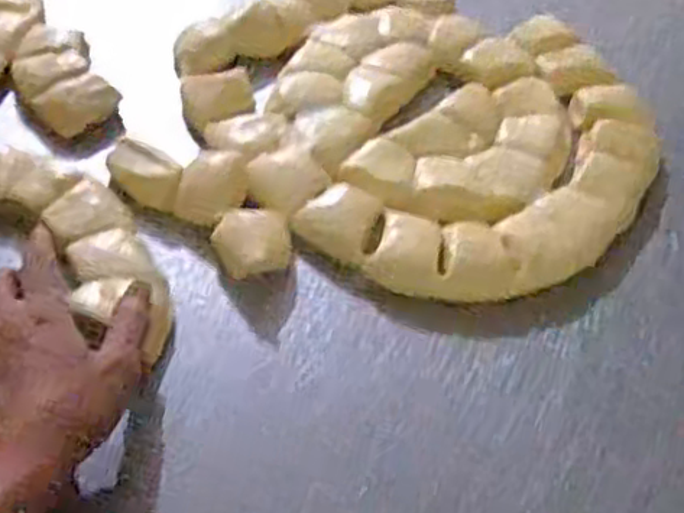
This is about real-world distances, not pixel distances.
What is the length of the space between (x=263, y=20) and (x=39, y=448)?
0.397 meters

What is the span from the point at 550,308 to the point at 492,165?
109 mm

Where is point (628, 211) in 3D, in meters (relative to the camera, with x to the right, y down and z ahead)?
(0.189, -0.030, 0.601)

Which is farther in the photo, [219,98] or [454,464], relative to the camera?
[219,98]

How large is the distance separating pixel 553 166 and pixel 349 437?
0.836ft

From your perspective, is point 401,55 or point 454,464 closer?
point 454,464

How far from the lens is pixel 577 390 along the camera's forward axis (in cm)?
51.5

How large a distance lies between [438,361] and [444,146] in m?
0.165

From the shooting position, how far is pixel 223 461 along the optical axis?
1.526 ft

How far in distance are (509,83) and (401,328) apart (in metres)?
0.232

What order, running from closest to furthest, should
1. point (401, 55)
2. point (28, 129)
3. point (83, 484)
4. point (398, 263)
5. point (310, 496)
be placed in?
1. point (83, 484)
2. point (310, 496)
3. point (398, 263)
4. point (28, 129)
5. point (401, 55)

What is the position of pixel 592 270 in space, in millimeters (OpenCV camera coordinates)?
(156, 9, 571)

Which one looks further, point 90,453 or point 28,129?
point 28,129

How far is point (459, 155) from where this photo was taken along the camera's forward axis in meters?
0.613

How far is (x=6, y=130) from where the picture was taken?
59.3 centimetres

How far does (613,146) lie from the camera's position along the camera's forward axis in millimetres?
617

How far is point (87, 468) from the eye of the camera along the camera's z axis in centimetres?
40.3

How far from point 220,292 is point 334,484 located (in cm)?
13.4

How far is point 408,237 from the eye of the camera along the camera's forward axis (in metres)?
0.549

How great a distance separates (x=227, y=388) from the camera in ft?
1.617

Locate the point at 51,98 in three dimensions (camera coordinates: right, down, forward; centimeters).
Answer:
(-19.8, -10.7, 59.9)

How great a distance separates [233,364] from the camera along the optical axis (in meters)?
0.503

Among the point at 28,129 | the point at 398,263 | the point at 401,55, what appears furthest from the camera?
the point at 401,55
